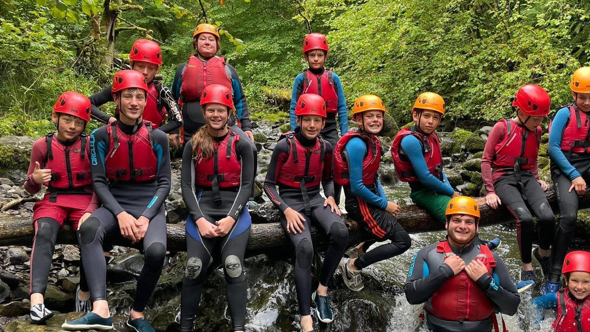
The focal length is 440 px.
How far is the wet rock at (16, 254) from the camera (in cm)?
591.0
